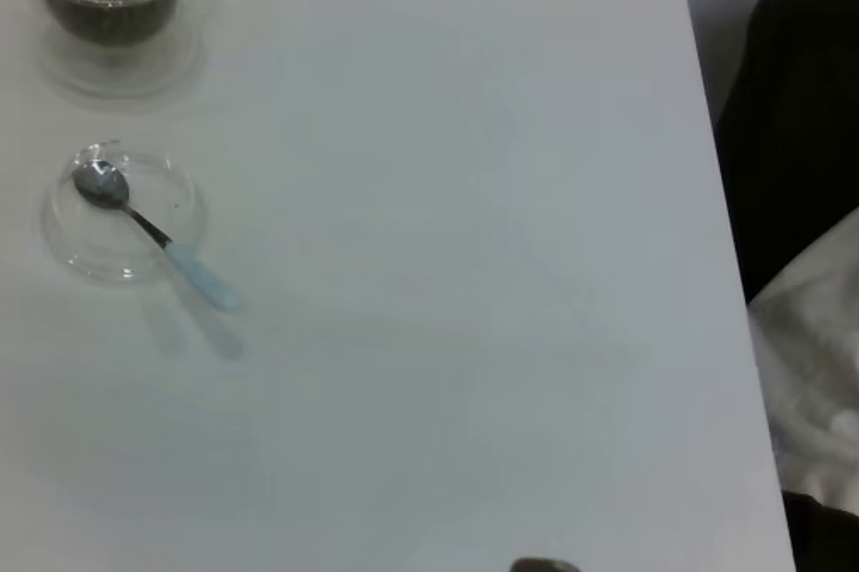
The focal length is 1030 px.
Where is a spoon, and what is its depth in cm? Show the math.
Pixel: (99, 182)
Edge pixels: (81, 164), (229, 312)
Size in pixels = √((229 − 81)² + (312 − 164)²) = 209 px
Physical size ≈ 11.8 cm
Depth = focal length × physical size ÷ size in pixels = 1030 × 11.8 ÷ 209 = 58.2 cm
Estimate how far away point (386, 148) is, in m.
0.606
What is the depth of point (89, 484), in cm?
48.0
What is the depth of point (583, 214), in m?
0.596
